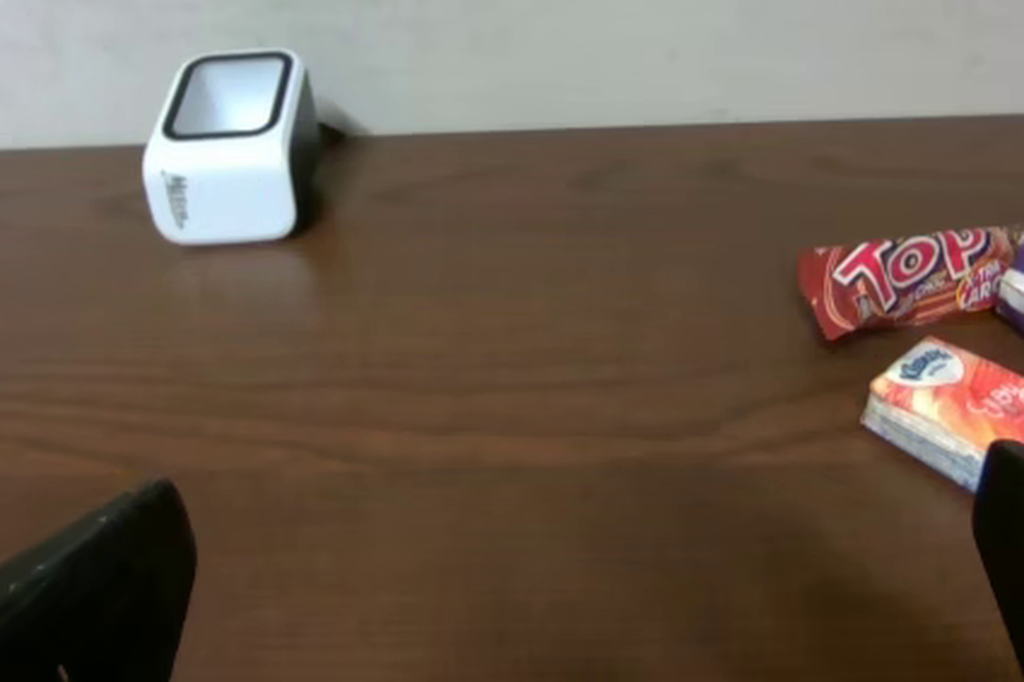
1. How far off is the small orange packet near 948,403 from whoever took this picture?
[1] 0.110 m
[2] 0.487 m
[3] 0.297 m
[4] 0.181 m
[3]
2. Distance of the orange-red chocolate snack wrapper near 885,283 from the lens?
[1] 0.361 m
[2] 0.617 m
[1]
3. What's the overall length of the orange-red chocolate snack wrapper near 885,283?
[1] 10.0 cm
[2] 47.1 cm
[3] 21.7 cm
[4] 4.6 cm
[1]
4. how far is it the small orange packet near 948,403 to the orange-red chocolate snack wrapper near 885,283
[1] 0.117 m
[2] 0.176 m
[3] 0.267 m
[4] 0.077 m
[4]
